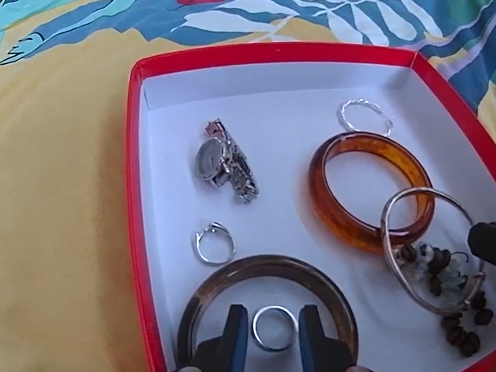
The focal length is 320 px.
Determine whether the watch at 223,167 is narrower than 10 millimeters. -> no
